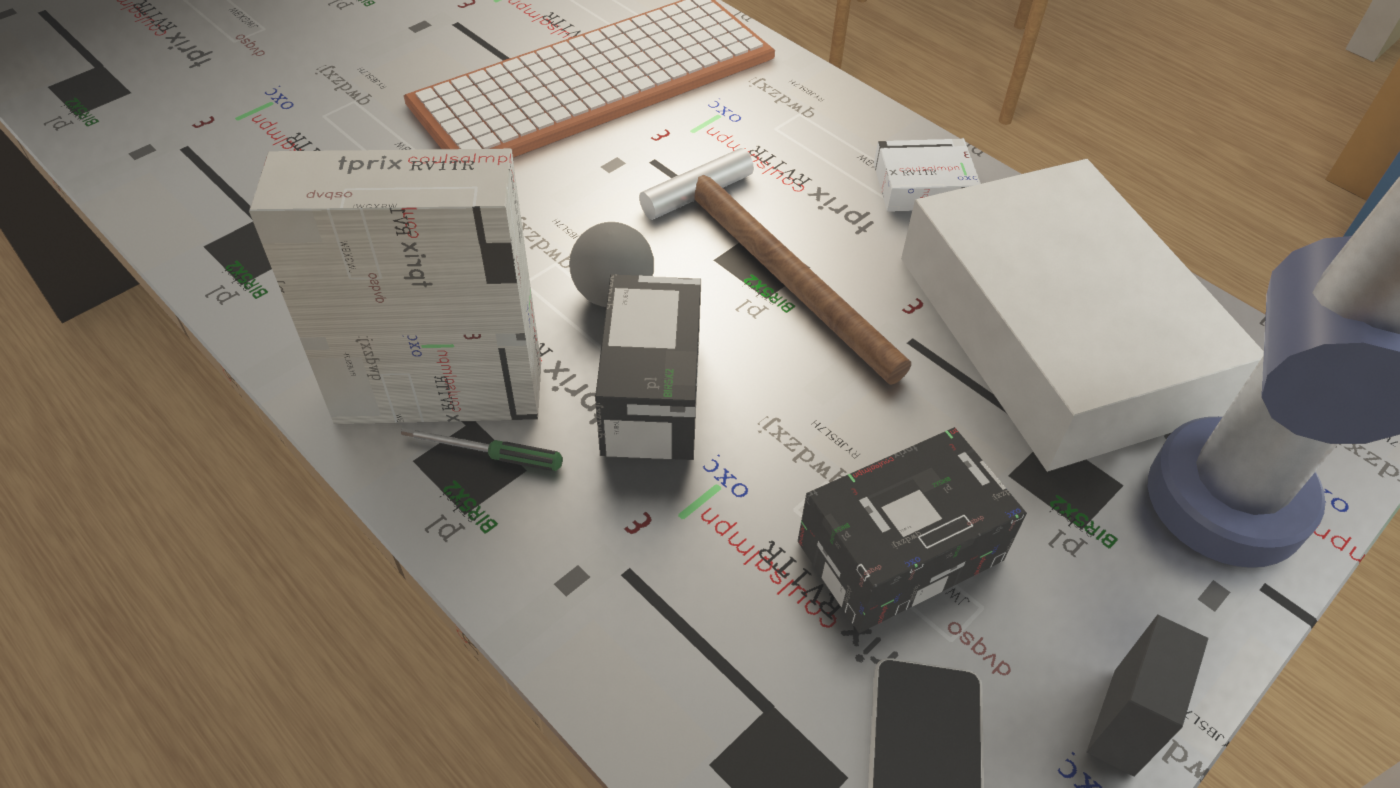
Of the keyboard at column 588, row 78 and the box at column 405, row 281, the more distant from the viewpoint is the keyboard.
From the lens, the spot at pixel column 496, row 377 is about 777 millimeters away.
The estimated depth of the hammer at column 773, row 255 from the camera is 906 millimeters.
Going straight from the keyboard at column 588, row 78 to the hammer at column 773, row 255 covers 308 millimeters.
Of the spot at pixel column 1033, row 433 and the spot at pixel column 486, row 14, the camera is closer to the spot at pixel column 1033, row 433.
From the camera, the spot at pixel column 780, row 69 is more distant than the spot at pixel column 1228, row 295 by 192 millimeters.
